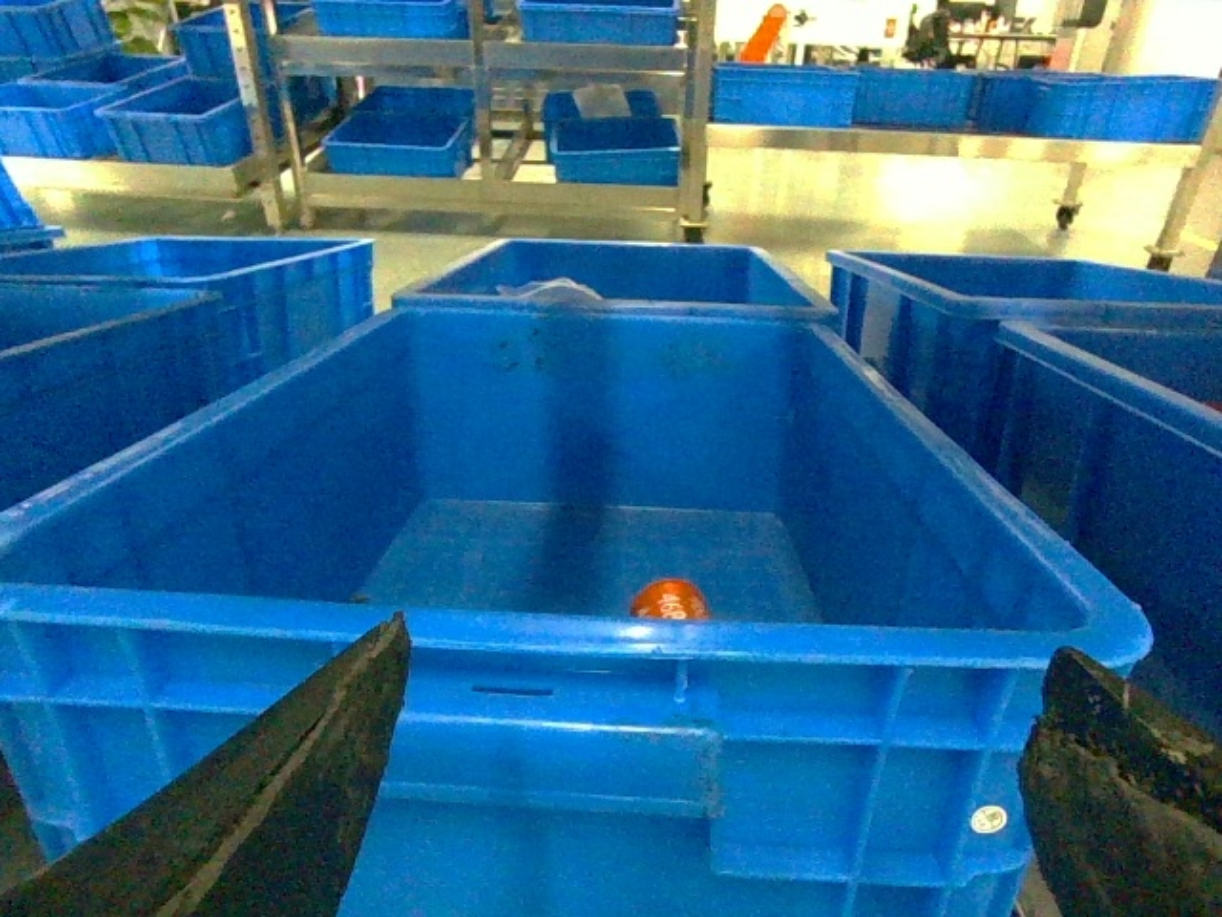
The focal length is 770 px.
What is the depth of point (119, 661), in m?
0.194
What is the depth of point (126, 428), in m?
0.508
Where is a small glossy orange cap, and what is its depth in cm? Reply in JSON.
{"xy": [667, 600], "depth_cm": 41.9}
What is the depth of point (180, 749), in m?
0.206
